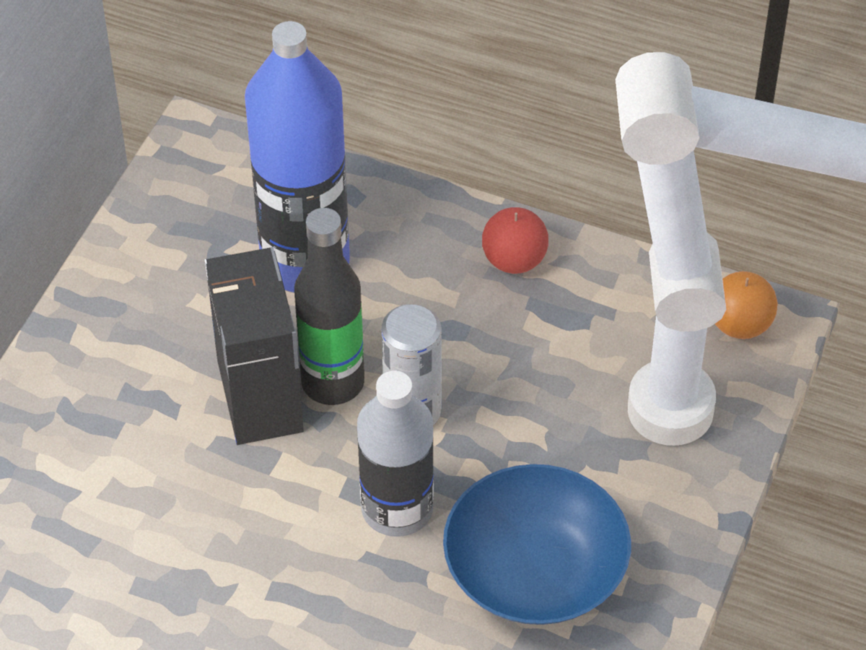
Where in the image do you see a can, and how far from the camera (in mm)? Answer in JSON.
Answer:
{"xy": [415, 351], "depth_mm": 2126}

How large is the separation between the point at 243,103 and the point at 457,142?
0.33m

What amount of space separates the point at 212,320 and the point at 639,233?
132.4cm

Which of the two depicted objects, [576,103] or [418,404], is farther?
[576,103]

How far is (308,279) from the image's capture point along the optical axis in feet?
6.98

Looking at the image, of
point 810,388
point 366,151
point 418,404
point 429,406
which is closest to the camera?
point 418,404

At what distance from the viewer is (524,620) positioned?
6.746 feet

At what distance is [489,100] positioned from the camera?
3.61 metres

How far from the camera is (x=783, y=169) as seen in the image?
352.0cm

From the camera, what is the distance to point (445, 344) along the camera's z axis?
7.522ft

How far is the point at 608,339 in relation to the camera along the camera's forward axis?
2.30 metres

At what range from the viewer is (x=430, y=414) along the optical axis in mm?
2081

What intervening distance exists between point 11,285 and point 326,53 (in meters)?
1.30

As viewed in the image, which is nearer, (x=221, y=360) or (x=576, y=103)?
(x=221, y=360)

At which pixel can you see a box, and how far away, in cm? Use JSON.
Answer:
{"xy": [255, 345], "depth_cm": 211.1}

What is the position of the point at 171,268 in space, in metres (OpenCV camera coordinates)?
(-0.256, -0.055, 2.351)

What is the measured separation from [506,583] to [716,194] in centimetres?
147.0

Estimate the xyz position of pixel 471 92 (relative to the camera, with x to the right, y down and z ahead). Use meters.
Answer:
(0.058, -0.349, 3.616)

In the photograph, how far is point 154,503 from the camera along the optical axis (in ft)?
7.16
